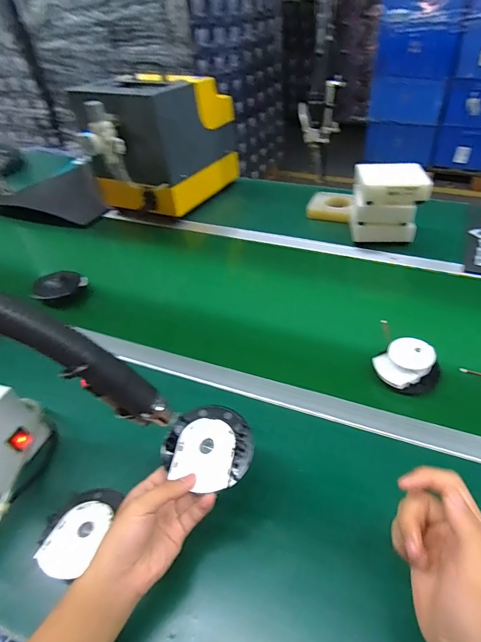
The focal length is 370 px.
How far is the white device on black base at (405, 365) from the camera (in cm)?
56.3
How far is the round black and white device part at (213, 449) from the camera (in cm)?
40.9
